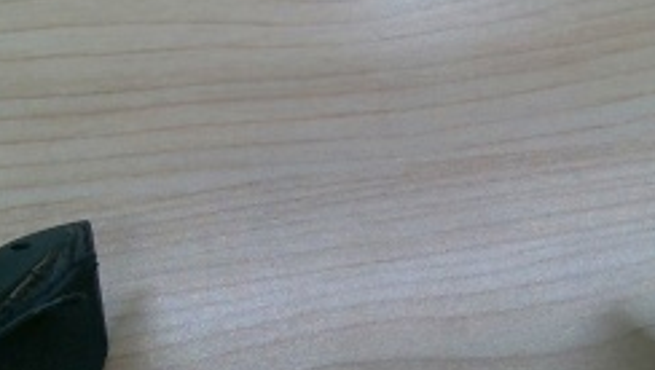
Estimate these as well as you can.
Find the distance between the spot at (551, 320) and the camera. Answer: Its depth is about 3.8 in.
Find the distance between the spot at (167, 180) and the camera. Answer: Its depth is about 4.3 in.
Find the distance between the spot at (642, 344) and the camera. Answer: Its depth is about 3.7 in.
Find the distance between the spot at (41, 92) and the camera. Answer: Its depth is about 4.7 in.
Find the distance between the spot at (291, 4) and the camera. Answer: Its depth is about 5.1 in.
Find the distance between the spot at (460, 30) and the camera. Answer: Its depth is about 5.0 in.
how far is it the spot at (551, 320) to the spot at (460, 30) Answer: That's roughly 2.5 in.
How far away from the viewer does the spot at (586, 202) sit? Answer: I'd estimate 4.2 in.
